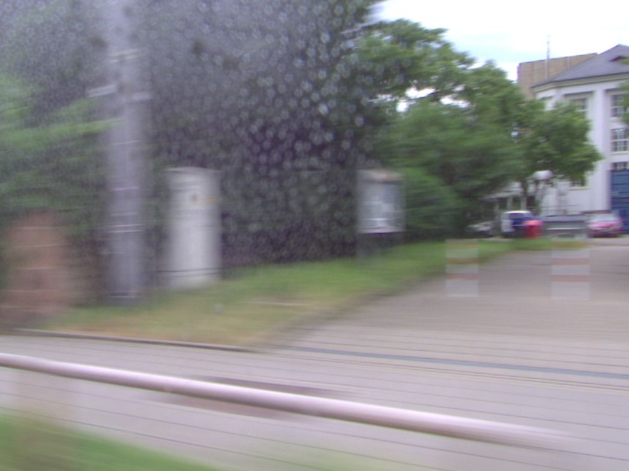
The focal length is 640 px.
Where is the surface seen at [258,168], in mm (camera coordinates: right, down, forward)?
(-1338, -1533, 15066)

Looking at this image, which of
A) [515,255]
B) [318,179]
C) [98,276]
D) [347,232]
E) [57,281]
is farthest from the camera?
[515,255]

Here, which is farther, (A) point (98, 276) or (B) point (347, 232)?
(B) point (347, 232)

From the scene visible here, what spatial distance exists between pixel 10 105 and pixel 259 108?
491 centimetres

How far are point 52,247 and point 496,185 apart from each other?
26.9m

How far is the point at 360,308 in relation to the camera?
9894mm

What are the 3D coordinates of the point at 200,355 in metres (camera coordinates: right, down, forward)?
(-1.21, 1.24, 6.69)

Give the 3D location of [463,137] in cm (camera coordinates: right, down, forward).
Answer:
(648, -419, 3020)

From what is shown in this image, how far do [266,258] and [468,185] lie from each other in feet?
52.3

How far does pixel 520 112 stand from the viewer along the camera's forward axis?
61.2 metres

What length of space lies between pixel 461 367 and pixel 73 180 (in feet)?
18.6

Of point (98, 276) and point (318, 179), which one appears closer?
point (98, 276)

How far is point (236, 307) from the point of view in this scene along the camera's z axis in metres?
8.98

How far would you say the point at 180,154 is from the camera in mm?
11154

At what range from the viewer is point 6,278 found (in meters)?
8.32

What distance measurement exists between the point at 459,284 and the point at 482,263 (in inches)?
310

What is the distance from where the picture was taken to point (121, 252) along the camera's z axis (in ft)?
29.8

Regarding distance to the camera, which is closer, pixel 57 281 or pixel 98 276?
pixel 57 281

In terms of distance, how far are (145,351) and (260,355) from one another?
1.32 metres

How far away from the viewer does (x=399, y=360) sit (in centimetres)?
670

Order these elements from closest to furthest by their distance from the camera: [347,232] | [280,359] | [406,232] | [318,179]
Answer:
[280,359] < [318,179] < [347,232] < [406,232]

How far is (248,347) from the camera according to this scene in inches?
271

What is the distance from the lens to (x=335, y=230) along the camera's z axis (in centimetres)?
1666
